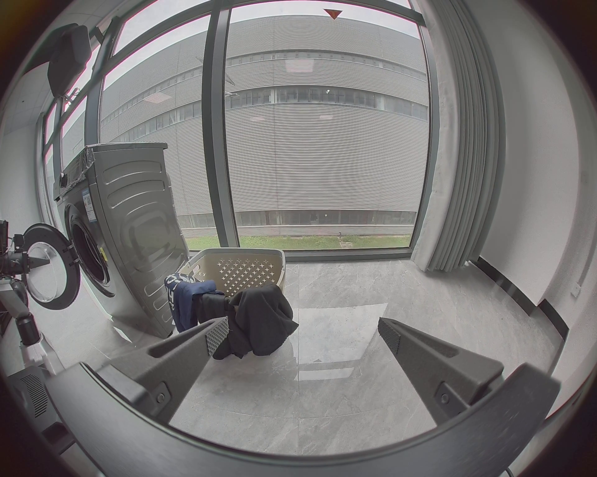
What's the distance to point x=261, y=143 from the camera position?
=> Roughly 0.926 m
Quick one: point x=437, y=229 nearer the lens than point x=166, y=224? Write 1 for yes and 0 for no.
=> 0
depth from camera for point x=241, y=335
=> Roughly 0.439 m
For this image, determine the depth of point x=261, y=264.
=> Roughly 0.676 m
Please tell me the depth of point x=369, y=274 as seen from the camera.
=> Roughly 1.031 m
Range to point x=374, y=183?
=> Roughly 1.038 m
